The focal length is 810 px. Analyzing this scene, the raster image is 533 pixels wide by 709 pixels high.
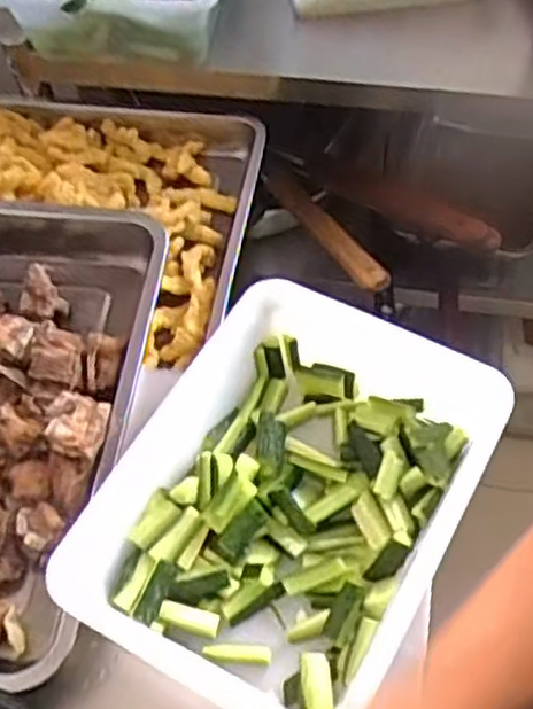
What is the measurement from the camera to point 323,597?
0.544 metres

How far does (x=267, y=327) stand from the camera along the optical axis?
61.1cm

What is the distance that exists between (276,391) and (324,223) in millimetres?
415

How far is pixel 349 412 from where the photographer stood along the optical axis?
0.613 metres

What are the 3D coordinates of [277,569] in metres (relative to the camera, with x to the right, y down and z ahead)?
(0.008, 0.149, 0.555)

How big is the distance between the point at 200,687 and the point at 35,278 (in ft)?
1.191

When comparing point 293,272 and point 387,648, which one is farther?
point 293,272

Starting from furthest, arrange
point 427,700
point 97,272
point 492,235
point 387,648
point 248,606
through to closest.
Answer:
1. point 492,235
2. point 97,272
3. point 248,606
4. point 387,648
5. point 427,700

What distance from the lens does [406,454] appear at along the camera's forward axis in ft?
1.866

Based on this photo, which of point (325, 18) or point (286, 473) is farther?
point (325, 18)

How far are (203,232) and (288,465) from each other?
376mm

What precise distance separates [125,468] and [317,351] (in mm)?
168

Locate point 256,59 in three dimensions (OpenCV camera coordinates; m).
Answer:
(-0.011, -0.347, 0.967)

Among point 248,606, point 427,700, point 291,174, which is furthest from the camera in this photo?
point 291,174

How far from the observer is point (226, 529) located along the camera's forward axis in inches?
21.26

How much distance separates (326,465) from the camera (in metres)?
0.583

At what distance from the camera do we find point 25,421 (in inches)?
24.23

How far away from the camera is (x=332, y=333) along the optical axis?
1.979 ft

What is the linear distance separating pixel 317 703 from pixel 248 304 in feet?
0.918

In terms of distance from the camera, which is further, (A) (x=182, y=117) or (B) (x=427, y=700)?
(A) (x=182, y=117)

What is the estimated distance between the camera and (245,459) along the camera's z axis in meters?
0.557

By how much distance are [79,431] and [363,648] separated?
0.240m

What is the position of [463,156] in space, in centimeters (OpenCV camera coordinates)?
(27.0, -27.1, 110.5)
